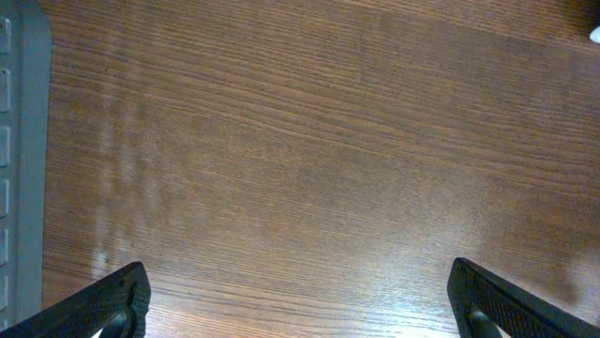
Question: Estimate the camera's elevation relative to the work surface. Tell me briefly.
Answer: The camera is at 24.8 centimetres.

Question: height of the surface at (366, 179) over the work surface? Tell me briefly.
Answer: Its height is 0.0 centimetres.

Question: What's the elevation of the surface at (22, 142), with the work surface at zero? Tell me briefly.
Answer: Its height is 2.7 centimetres.

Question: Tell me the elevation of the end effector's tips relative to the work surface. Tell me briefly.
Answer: The drop is 15.9 centimetres.

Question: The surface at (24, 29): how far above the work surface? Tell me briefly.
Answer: Its height is 2.3 centimetres.

